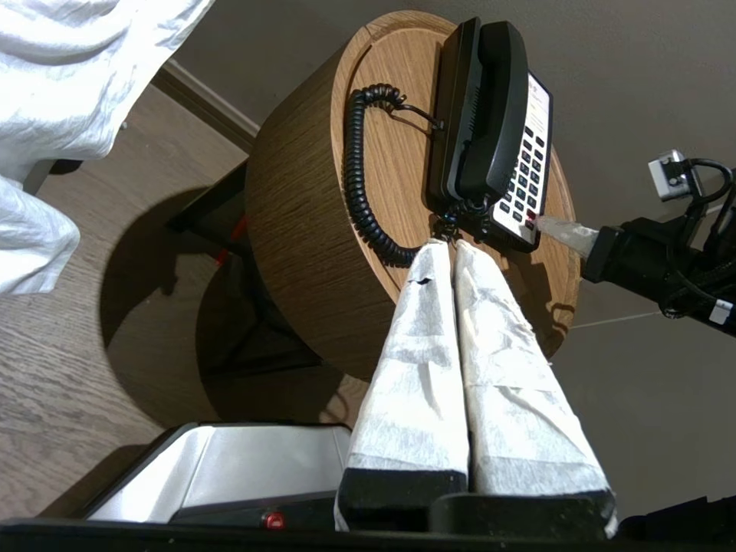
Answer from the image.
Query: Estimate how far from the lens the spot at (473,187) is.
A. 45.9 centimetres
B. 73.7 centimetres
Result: A
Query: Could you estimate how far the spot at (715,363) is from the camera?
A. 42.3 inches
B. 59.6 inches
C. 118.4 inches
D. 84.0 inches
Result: A
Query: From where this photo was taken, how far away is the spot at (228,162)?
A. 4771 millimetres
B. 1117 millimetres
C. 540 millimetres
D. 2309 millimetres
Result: B
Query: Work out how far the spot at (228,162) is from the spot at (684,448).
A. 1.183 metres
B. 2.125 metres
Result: A
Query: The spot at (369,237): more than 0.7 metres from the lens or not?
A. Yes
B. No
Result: B
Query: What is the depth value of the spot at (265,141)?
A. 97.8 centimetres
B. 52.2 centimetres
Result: B
